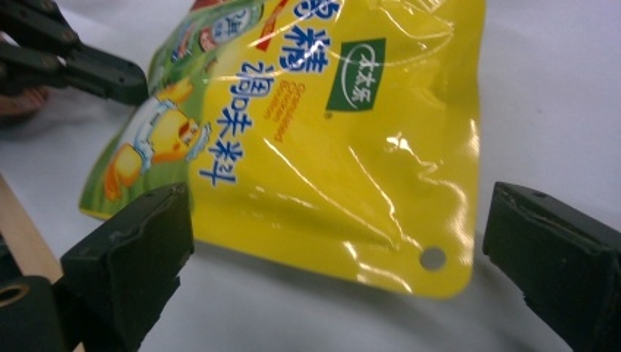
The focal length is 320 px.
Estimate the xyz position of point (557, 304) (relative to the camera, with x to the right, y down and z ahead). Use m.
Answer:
(0.053, 0.028, 0.068)

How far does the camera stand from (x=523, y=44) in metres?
0.137

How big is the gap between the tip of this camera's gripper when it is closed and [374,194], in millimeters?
16

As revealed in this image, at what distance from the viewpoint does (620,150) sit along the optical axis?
0.109 meters

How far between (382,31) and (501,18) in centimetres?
5.8

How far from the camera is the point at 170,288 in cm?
7.6

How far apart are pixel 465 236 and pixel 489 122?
53mm

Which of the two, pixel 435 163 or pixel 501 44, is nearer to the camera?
pixel 435 163

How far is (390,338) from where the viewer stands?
0.345 feet

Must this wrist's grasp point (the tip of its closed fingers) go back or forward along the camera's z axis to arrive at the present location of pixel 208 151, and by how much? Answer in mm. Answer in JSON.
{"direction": "forward", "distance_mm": 23}

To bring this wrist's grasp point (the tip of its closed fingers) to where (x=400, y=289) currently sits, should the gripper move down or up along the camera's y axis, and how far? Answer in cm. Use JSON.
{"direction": "down", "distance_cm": 3.1}

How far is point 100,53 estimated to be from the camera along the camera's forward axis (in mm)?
186

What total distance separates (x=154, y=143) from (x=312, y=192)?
0.286 feet

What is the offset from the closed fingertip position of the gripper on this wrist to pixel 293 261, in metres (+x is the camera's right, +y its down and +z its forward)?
(-0.015, 0.026, 0.006)

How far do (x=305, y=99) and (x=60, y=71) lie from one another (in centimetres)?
14.4

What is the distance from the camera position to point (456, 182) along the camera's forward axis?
111mm

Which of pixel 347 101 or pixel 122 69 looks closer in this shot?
pixel 347 101

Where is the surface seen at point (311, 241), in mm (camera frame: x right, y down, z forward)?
(1, 25, 120)

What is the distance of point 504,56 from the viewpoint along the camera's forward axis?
0.137 m

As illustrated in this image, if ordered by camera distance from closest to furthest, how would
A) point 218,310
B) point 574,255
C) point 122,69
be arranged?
1. point 574,255
2. point 218,310
3. point 122,69

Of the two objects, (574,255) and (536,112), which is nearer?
(574,255)

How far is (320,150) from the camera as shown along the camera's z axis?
0.127m

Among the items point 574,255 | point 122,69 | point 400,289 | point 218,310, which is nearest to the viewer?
point 574,255

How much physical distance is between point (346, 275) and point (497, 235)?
0.164ft

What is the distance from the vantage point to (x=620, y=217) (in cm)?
10.1

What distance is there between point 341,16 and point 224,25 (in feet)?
0.219

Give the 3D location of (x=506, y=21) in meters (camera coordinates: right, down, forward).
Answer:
(0.090, -0.070, 0.144)
